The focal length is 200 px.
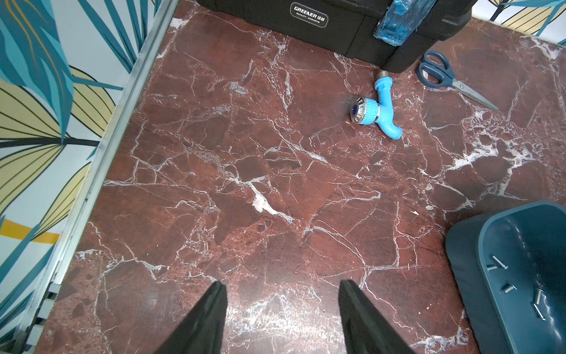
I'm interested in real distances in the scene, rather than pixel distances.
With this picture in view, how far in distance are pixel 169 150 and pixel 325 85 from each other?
27.2 cm

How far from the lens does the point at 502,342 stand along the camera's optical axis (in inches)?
9.92

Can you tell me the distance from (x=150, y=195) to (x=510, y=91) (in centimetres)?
66.7

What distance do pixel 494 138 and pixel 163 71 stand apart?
590 millimetres

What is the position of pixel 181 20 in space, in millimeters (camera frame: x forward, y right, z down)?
(340, -175, -252)

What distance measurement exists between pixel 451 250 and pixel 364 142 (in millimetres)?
201

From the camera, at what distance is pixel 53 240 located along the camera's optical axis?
0.945 ft

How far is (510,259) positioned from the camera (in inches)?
12.57

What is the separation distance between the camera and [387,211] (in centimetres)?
31.6

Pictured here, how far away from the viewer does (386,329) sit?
2.55 inches

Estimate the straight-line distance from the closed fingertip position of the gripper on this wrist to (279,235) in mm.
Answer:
200

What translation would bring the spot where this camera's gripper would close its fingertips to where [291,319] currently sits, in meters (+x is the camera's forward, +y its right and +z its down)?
(0.179, 0.012, 0.133)

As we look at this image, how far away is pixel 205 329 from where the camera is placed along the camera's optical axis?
0.07 meters

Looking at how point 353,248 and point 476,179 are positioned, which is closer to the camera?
point 353,248

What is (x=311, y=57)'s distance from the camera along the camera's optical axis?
35.3 centimetres

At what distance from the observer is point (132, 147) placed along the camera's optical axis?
0.963ft

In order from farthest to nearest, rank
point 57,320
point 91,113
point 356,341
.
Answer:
point 91,113 → point 57,320 → point 356,341

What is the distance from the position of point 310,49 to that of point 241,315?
413 millimetres

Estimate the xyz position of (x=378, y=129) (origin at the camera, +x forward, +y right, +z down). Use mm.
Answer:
(341, 165, -76)

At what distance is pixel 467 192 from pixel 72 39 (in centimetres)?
62.6

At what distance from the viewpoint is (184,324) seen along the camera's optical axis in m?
0.07

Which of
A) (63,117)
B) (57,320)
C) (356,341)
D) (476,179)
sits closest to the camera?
(356,341)

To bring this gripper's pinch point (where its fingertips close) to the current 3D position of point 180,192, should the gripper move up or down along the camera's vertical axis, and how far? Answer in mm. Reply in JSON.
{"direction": "up", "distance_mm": 30}

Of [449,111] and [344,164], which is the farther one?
[449,111]

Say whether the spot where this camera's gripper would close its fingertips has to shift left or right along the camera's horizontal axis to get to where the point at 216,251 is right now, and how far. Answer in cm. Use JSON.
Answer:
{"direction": "left", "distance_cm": 9.4}

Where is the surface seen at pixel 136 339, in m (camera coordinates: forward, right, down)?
(0.251, -0.187, 0.193)
